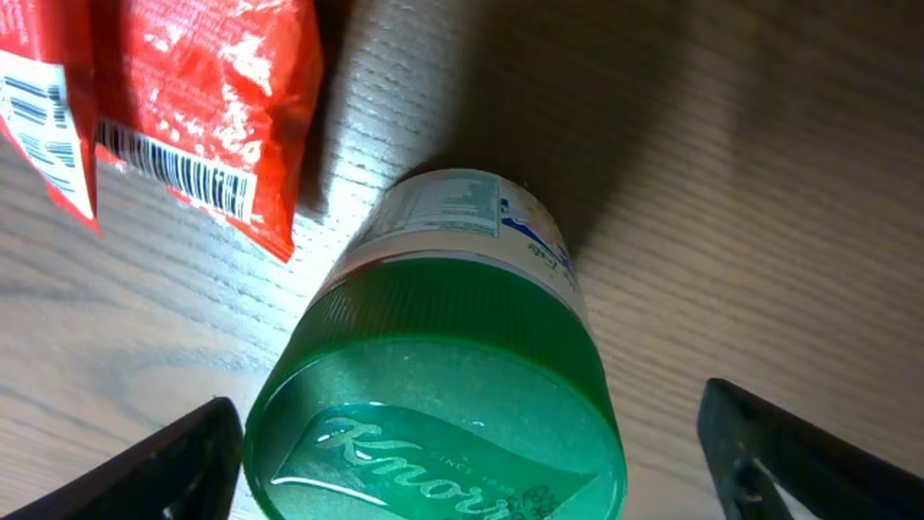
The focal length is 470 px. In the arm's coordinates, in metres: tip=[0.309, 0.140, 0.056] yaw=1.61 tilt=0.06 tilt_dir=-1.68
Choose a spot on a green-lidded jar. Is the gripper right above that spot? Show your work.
Green-lidded jar: at (430, 418)
Spot straight below the gripper: (456, 430)
Offset right in the picture ≈ -0.003 m
Offset up in the picture ≈ 0.017 m
Picture right, in the arm's axes = (cos(yaw), sin(yaw)) = (cos(1.61), sin(1.61)) = (-0.039, 0.999)
Picture up, in the arm's axes = (-sin(yaw), cos(yaw)) = (-0.999, -0.039)
Move = offset right × picture right + offset up × picture up = -0.003 × (-0.039, 0.999) + 0.017 × (-0.999, -0.039) = (-0.017, -0.004) m
Target = tip + move = (0.309, 0.140) + (-0.017, -0.004) = (0.292, 0.136) m
Distance to move = √((-0.017)² + (-0.004)²) = 0.017 m
Lined up (within 0.02 m)? 0.017 < 0.02, so yes
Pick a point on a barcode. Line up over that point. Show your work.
Barcode: at (207, 181)
Spot straight below the gripper: (456, 430)
Offset right in the picture ≈ -0.065 m
Offset up in the picture ≈ 0.040 m
Picture right, in the arm's axes = (cos(yaw), sin(yaw)) = (cos(1.61), sin(1.61)) = (-0.039, 0.999)
Picture up, in the arm's axes = (-sin(yaw), cos(yaw)) = (-0.999, -0.039)
Move = offset right × picture right + offset up × picture up = -0.065 × (-0.039, 0.999) + 0.040 × (-0.999, -0.039) = (-0.037, -0.066) m
Target = tip + move = (0.309, 0.140) + (-0.037, -0.066) = (0.272, 0.074) m
Distance to move = √((-0.037)² + (-0.066)²) = 0.076 m
Lined up already (within 0.02 m)? 0.076 ≥ 0.02, so no
